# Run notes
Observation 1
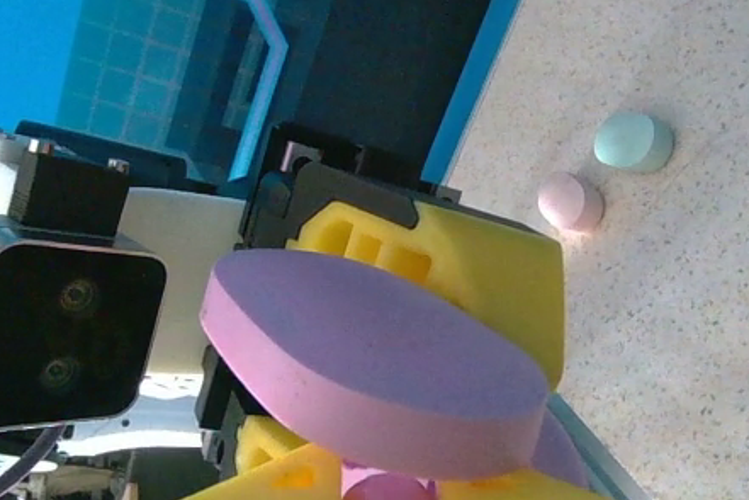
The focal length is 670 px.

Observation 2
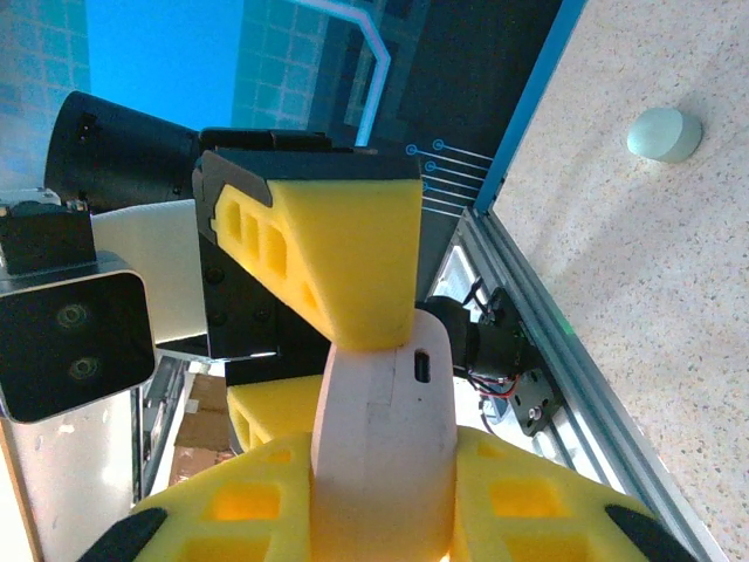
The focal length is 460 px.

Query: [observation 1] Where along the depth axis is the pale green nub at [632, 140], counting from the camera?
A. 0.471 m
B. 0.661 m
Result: A
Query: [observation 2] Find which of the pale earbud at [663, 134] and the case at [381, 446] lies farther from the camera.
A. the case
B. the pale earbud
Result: B
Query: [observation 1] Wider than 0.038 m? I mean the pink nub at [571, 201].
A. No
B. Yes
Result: B
